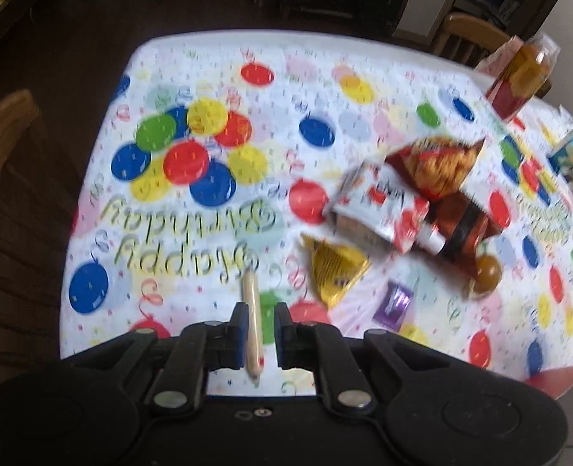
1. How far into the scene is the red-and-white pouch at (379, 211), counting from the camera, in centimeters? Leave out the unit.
25.1
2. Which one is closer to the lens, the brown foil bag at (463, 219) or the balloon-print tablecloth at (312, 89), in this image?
brown foil bag
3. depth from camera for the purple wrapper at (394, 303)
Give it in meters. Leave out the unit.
0.259
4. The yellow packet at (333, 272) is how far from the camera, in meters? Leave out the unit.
0.236
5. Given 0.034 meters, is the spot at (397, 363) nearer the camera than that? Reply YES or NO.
NO
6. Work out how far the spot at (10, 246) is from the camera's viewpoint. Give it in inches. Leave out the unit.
12.4
